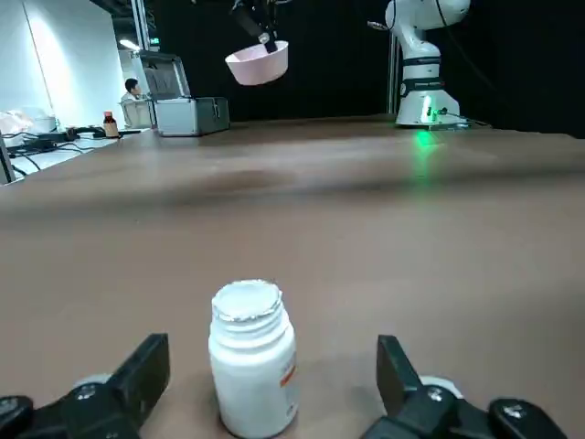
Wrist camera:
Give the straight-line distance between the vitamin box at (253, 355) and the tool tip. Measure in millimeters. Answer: 29 millimeters
